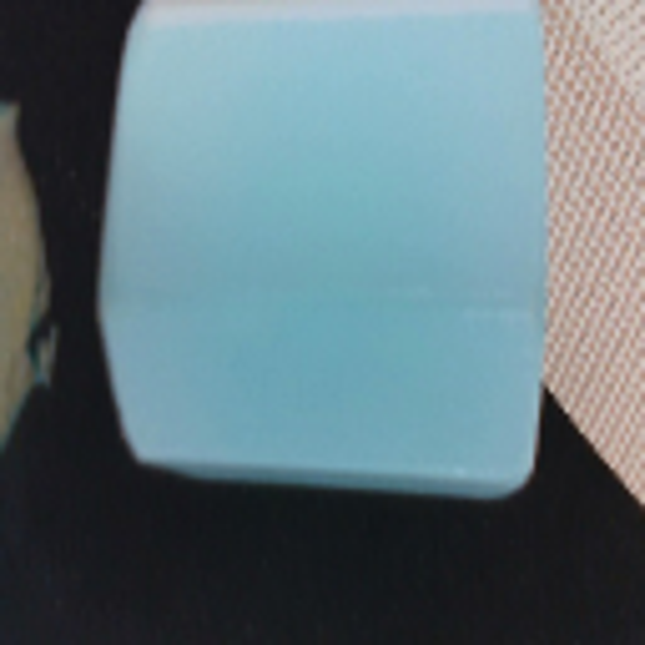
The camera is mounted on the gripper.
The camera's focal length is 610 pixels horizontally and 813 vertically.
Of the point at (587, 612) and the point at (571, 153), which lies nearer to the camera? The point at (571, 153)
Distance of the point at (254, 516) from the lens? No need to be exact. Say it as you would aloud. One hundred thirty-eight millimetres
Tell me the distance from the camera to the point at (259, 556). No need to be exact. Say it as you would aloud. One hundred forty-three millimetres
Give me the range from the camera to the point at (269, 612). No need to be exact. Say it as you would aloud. One hundred fifty-one millimetres
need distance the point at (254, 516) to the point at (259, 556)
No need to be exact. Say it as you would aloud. Ten millimetres
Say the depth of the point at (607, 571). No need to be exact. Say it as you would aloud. One hundred sixty-seven millimetres
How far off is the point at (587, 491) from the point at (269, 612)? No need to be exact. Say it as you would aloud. Eighty-one millimetres
